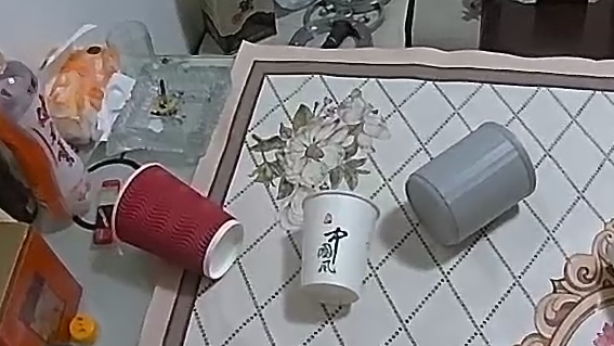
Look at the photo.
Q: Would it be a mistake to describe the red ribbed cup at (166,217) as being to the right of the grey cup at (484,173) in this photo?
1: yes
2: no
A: 1
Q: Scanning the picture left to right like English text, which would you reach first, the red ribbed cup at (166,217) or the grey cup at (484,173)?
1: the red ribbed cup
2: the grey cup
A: 1
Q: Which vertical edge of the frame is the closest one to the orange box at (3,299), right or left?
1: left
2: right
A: 1
